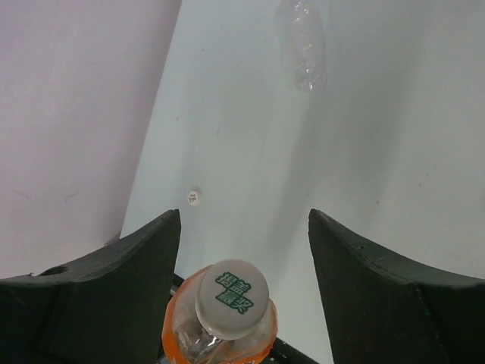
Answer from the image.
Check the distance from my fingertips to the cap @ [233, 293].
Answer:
about 37 millimeters
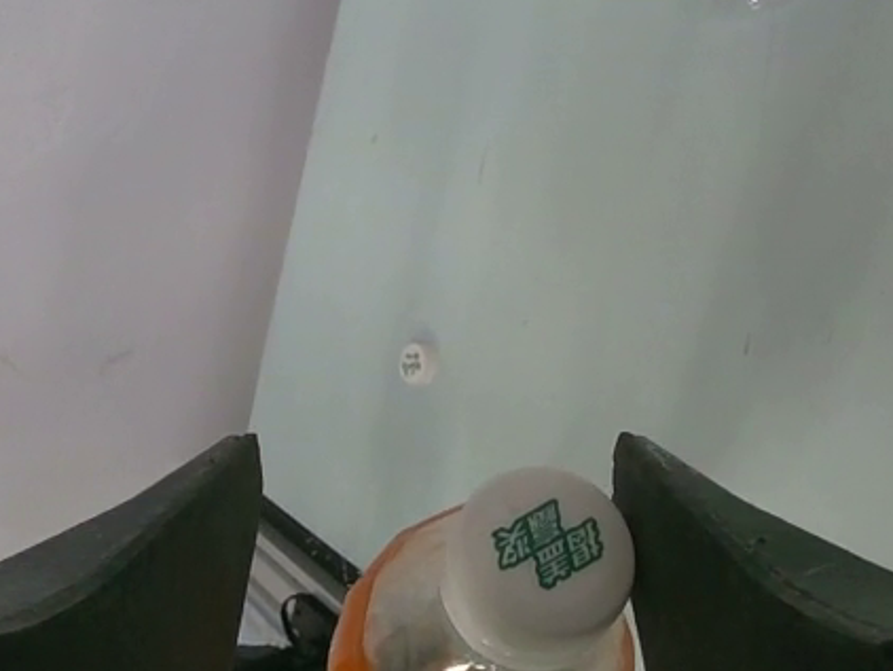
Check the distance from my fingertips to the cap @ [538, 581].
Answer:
about 33 millimeters
